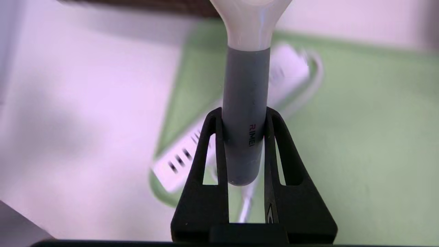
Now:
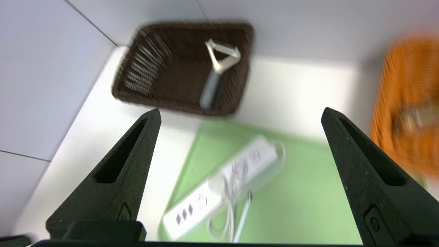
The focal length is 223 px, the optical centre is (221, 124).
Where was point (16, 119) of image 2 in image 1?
out of view
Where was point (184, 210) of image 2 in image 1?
[178, 157]
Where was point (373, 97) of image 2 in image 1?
out of view
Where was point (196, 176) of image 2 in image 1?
[190, 108]
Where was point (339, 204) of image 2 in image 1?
[400, 137]
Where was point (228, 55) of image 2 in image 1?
out of view
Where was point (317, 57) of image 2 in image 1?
out of view
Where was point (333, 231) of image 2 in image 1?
[389, 173]
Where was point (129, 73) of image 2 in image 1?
out of view
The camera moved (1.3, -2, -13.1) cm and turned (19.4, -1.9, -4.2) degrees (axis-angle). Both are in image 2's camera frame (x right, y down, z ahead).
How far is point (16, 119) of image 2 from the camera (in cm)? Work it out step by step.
Same point in image 1: out of view, so can't triangulate
Depth ≈ 54.3 cm
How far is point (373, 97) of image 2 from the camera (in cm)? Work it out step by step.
Same point in image 1: out of view, so can't triangulate
Depth ≈ 38.4 cm
